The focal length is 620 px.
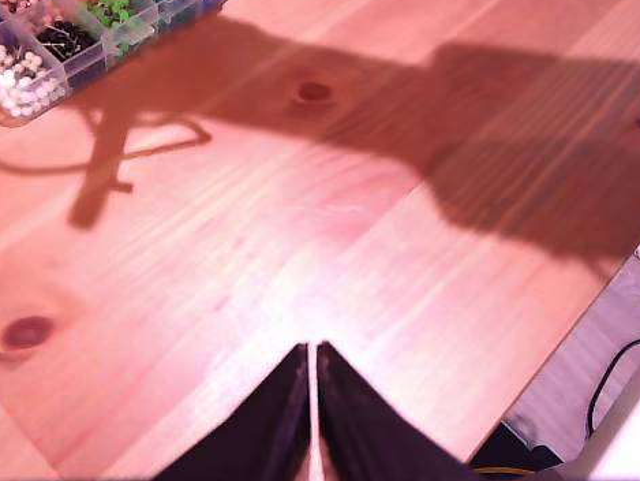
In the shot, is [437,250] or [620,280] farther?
[620,280]

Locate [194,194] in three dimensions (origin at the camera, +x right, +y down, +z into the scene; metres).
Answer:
(-0.052, -0.019, 0.251)

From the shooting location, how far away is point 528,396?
0.992 meters

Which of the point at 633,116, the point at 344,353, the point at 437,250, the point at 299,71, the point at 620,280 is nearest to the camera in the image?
the point at 344,353

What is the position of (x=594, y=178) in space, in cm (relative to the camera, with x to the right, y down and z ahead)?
(12.8, -2.9, 29.6)

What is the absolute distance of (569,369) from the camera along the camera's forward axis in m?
1.027

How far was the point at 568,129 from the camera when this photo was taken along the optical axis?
1.003 feet

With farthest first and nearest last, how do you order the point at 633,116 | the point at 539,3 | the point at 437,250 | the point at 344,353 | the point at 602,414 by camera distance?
the point at 602,414 → the point at 539,3 → the point at 633,116 → the point at 437,250 → the point at 344,353

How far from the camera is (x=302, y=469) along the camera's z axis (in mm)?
112

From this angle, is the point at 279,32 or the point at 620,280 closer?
the point at 279,32

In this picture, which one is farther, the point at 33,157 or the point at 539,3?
the point at 539,3

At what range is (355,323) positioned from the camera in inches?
9.55

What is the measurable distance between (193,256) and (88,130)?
7.1cm

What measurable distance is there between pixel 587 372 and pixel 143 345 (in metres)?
0.964

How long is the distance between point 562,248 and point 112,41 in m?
0.214

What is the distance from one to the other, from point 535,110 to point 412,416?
0.165 m

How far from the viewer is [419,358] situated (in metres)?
0.242

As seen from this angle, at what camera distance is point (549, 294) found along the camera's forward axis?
266mm

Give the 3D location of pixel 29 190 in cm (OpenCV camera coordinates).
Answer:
(-11.4, -1.9, 23.7)

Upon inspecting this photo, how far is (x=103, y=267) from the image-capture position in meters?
0.231

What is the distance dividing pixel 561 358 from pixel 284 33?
2.925 ft

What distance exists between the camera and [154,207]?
0.803ft

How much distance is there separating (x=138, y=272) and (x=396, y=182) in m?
0.117
